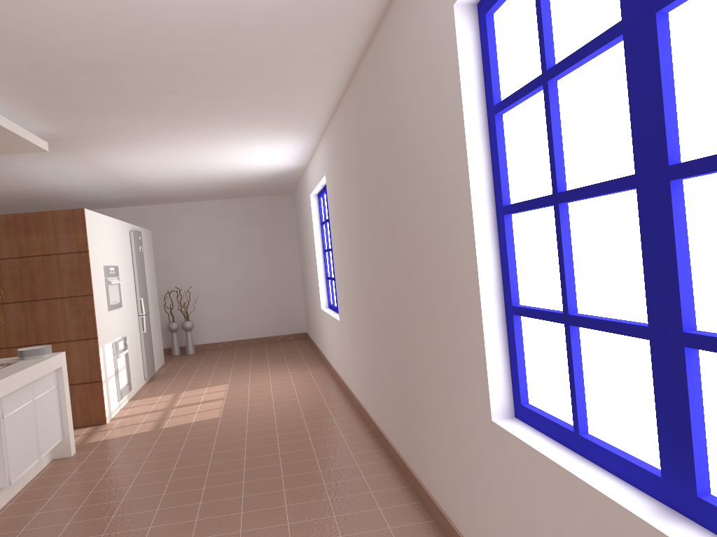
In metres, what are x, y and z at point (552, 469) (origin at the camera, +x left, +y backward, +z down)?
(-0.53, -1.71, 0.55)

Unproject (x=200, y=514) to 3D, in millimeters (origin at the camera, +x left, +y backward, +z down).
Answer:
(858, -3373, 1341)

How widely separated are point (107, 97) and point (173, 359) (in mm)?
6332

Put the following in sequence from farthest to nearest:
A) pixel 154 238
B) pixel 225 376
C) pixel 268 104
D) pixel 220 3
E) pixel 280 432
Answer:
pixel 154 238
pixel 225 376
pixel 280 432
pixel 268 104
pixel 220 3

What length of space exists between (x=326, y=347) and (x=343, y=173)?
126 inches

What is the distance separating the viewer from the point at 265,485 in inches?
147

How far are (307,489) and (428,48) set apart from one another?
8.24 feet

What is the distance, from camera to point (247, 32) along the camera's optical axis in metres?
3.13

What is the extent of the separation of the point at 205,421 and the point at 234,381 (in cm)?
179

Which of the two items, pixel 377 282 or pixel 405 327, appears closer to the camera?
pixel 405 327

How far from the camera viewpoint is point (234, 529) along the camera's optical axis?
3141 millimetres

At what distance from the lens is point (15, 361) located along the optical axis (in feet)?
14.8

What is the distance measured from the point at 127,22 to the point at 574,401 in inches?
99.4

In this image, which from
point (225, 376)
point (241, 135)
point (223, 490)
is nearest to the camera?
point (223, 490)

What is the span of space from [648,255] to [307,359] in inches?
285

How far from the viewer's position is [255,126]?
5.24 metres

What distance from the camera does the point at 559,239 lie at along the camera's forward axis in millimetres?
1722

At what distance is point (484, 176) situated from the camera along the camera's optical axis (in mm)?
2134

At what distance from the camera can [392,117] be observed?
3127 millimetres

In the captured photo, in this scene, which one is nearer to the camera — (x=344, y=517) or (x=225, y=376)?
(x=344, y=517)

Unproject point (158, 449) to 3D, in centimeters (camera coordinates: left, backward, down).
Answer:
(152, -471, 138)

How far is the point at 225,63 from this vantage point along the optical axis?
3579 mm

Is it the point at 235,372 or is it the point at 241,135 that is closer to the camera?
the point at 241,135
